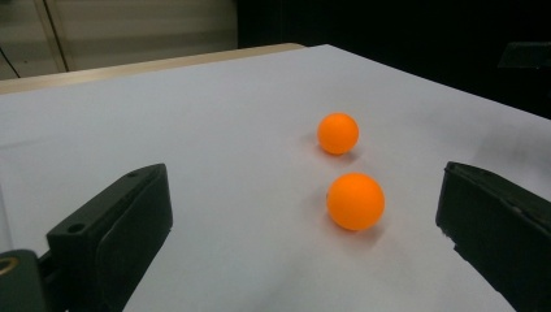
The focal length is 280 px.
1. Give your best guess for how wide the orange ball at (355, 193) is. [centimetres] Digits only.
3.8
